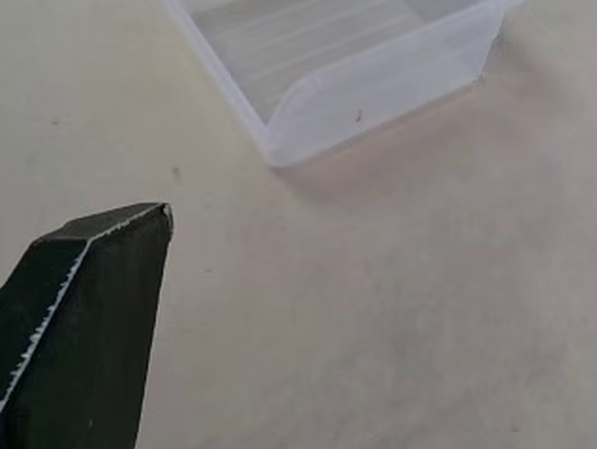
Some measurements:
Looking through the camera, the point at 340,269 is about 233 mm away.
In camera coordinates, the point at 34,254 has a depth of 77 mm.
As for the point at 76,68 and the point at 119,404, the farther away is the point at 76,68.
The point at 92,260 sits 78 mm from the camera.
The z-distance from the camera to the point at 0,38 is 283 mm.
